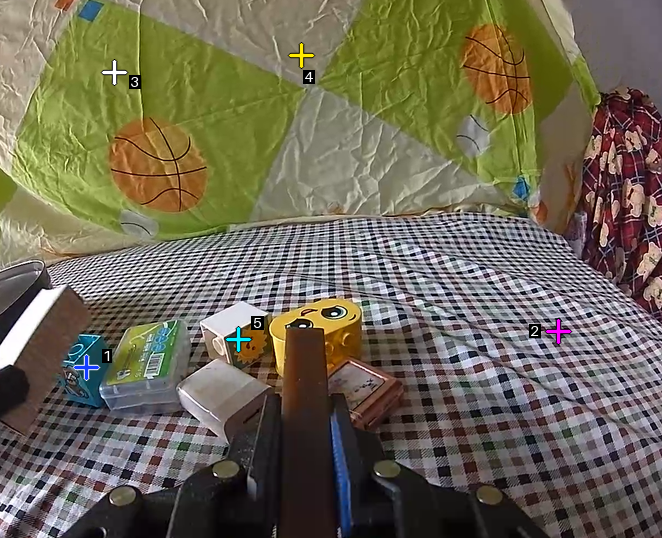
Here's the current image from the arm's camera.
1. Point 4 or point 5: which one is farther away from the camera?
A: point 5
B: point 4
B: point 4
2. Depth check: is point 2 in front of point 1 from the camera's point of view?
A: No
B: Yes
A: No
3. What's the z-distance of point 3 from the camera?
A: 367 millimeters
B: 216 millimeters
A: 367 millimeters
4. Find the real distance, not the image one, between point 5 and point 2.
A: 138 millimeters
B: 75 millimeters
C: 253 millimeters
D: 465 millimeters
C: 253 millimeters
